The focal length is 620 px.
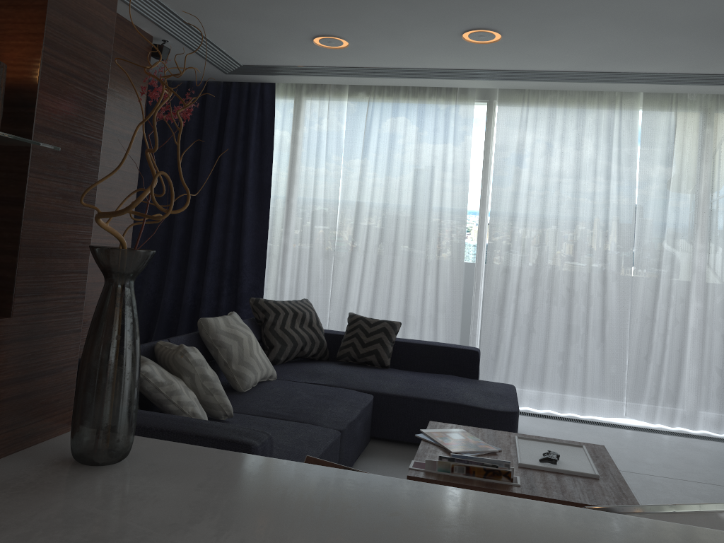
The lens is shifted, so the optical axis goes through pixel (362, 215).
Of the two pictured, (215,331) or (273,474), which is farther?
(215,331)

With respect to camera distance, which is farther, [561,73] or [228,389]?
[561,73]

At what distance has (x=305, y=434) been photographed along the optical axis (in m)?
2.75

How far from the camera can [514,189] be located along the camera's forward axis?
16.5ft

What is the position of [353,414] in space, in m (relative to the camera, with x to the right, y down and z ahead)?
(-0.05, 1.02, 3.20)

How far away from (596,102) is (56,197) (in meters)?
4.70

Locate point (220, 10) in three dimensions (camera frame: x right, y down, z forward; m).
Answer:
(-0.88, -1.28, 3.89)

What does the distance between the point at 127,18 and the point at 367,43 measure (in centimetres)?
161

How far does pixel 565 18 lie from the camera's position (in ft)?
11.7

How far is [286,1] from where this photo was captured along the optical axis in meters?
3.66

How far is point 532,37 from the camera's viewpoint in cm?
391

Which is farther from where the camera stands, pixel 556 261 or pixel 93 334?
pixel 556 261

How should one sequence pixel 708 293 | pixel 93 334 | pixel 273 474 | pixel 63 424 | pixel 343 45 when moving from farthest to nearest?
pixel 708 293 → pixel 343 45 → pixel 93 334 → pixel 63 424 → pixel 273 474

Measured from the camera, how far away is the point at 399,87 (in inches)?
212

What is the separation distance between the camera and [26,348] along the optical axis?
1007 mm

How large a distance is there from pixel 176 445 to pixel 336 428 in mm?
1965

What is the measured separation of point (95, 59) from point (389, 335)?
3.63 meters

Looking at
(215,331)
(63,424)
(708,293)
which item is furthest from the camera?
(708,293)

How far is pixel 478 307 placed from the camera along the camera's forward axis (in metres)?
5.18

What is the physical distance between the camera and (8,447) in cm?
98

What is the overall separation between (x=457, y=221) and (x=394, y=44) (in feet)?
5.44

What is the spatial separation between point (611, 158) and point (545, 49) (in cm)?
129

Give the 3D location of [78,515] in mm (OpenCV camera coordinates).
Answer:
(-362, 384, 799)
